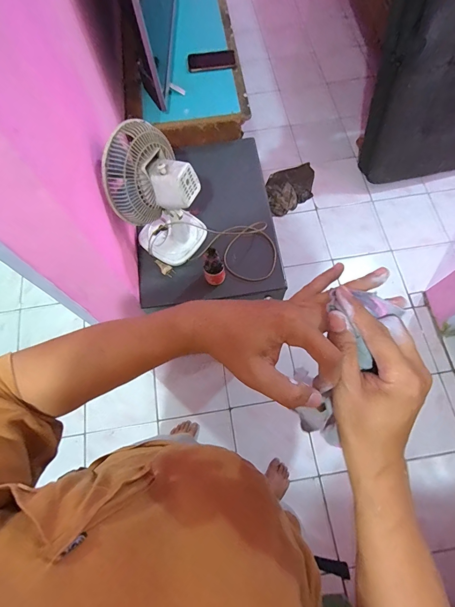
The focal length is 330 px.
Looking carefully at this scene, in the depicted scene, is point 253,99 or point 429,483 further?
point 253,99

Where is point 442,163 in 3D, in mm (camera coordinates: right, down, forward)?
(1115, -726, 1692)

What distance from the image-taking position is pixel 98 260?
0.71 metres

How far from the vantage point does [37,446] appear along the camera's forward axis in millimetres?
315

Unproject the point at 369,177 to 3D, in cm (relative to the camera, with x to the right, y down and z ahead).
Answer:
(74.2, -65.9, 170.2)

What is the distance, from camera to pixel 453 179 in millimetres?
1721

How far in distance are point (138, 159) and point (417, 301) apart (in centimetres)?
137.3

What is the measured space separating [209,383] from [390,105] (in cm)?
142.4

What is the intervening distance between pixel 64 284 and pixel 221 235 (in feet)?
1.41

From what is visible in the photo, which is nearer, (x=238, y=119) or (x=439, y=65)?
(x=238, y=119)

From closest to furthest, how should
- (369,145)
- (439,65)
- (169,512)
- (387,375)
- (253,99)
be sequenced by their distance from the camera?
(387,375) < (169,512) < (439,65) < (369,145) < (253,99)

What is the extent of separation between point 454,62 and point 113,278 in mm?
1574

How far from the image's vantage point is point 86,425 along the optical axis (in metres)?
1.36

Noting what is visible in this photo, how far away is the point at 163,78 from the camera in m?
1.00

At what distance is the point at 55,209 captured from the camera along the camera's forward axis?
0.54 metres

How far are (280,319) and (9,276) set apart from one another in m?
1.78

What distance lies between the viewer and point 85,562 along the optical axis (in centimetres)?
20.7

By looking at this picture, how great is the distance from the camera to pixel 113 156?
0.66 meters

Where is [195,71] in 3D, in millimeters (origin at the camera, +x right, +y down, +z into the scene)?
(-102, -744, 1048)

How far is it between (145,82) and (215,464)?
1007 mm

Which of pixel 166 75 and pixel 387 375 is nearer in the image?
pixel 387 375

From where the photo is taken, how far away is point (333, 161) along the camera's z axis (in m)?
1.84

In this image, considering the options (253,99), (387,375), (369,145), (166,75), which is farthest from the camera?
(253,99)
